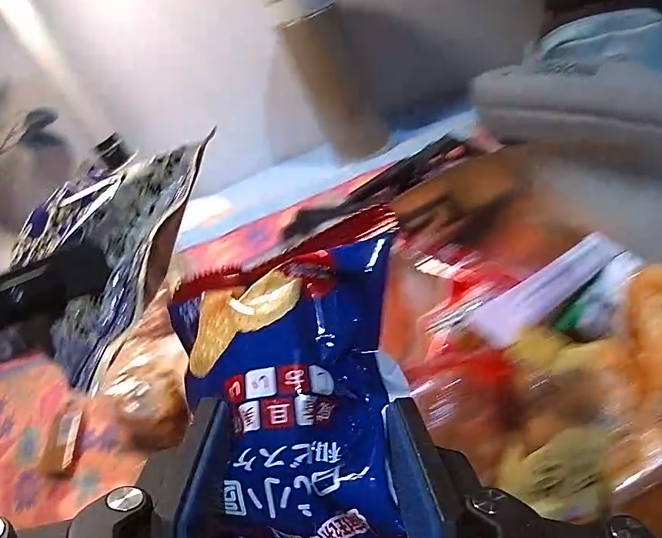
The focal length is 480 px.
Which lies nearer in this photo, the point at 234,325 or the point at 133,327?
the point at 234,325

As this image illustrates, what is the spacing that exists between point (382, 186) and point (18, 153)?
17.31 inches

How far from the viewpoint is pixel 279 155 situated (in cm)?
56.6

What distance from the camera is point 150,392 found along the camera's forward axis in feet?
0.995

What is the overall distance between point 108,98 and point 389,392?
1.664ft

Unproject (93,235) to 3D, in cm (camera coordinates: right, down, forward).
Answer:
(-8.9, -1.3, 16.3)

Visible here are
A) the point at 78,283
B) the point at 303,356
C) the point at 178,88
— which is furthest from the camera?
the point at 178,88

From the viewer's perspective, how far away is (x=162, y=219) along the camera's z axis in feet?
0.544

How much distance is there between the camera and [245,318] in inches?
4.77

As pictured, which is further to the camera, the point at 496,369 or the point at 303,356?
the point at 496,369

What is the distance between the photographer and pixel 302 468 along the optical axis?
10.7cm

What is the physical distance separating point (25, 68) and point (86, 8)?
0.342 ft

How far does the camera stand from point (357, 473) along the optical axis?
4.21 inches

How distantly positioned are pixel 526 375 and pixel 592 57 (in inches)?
16.62

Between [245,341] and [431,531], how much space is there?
0.067 metres

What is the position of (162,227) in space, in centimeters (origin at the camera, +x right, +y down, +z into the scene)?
(-6.2, -1.6, 16.6)

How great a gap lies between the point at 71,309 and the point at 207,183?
44.7 centimetres

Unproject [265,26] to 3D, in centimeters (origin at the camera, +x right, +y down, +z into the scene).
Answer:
(-6.7, -26.6, 46.6)

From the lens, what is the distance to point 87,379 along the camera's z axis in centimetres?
13.8

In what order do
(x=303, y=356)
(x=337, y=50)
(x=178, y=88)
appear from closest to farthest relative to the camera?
(x=303, y=356), (x=337, y=50), (x=178, y=88)

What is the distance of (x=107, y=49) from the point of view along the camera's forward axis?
17.49 inches

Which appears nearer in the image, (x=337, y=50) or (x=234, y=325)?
(x=234, y=325)

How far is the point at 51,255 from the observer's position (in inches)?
5.64
